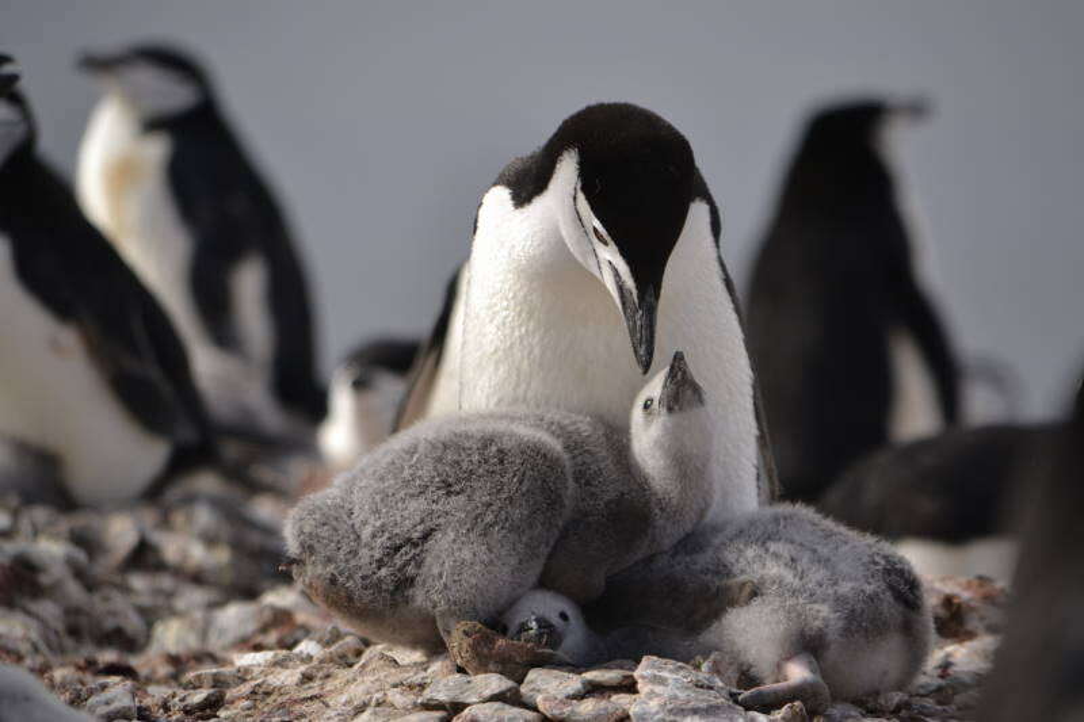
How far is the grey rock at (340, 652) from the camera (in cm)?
838.6
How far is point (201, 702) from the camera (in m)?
8.311
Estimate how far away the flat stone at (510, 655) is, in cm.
824.0
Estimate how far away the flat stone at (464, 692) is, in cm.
822.2
